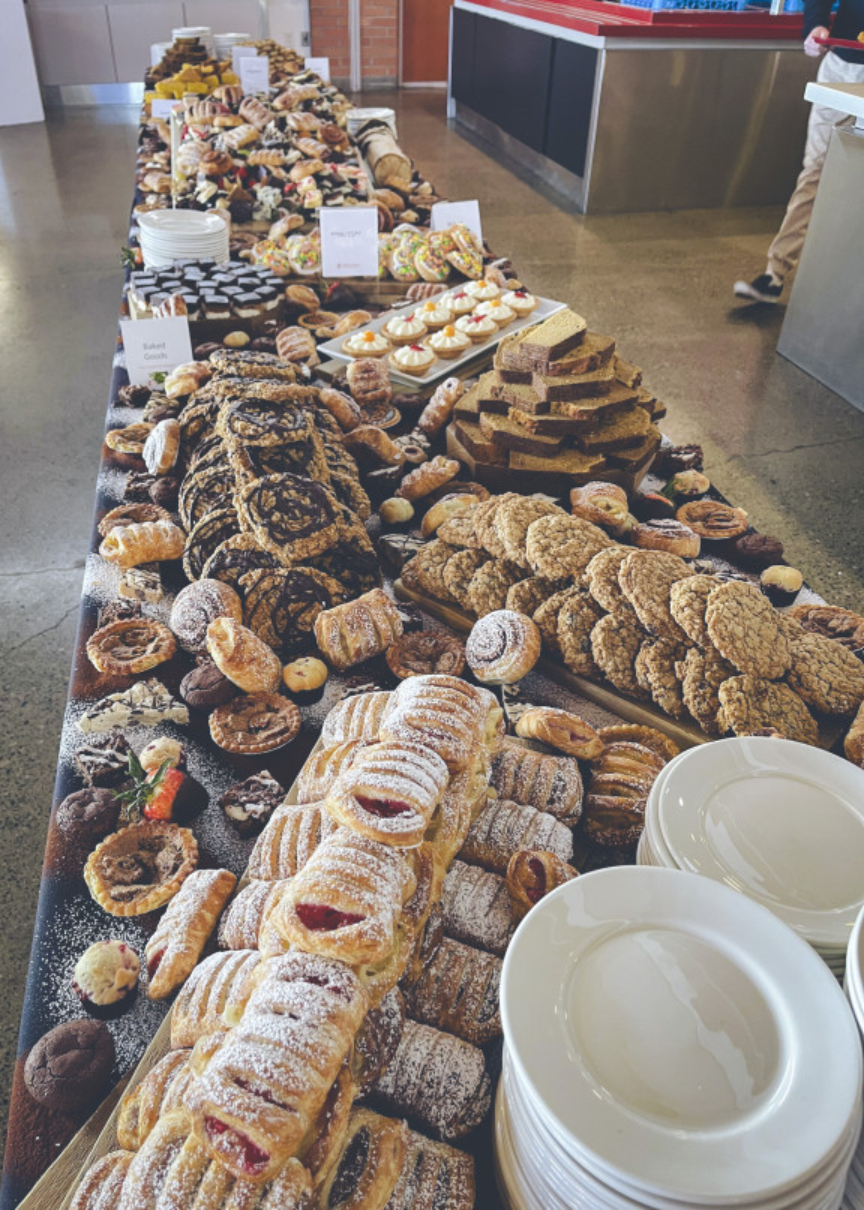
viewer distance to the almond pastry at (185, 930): 716 mm.
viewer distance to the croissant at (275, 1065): 539 mm.
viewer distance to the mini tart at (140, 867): 793 mm.
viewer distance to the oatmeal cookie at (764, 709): 848 mm.
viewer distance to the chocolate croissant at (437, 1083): 626 mm.
